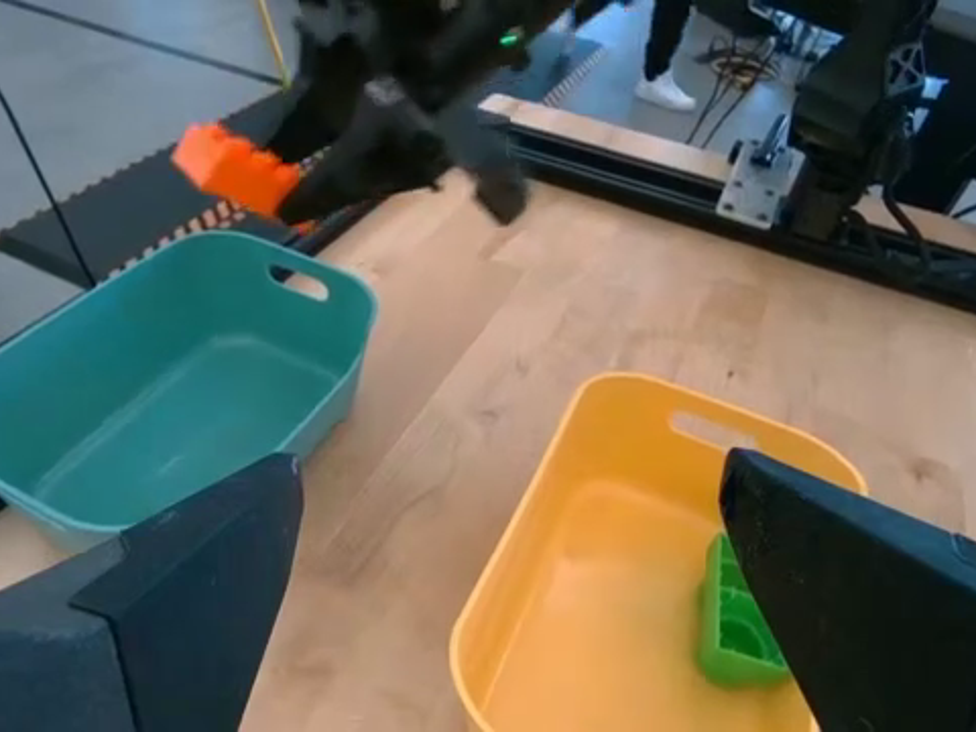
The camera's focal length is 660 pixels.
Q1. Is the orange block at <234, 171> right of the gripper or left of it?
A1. Left.

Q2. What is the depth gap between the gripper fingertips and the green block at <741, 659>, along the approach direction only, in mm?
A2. Around 134 mm.

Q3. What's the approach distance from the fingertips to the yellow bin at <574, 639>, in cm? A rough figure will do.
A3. Around 16 cm.

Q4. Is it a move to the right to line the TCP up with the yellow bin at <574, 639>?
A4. Yes.

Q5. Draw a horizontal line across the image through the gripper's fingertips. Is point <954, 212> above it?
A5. Yes.

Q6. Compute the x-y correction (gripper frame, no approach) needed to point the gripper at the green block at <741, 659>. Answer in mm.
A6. 119 mm right, 164 mm down.

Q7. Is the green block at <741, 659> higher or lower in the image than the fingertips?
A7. Lower.

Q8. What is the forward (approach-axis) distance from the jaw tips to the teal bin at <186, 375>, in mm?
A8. Around 305 mm.

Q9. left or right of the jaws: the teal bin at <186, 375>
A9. Left.

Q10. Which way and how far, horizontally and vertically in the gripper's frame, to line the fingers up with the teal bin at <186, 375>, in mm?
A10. 184 mm left, 93 mm down.

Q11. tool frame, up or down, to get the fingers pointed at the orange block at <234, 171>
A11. Up.

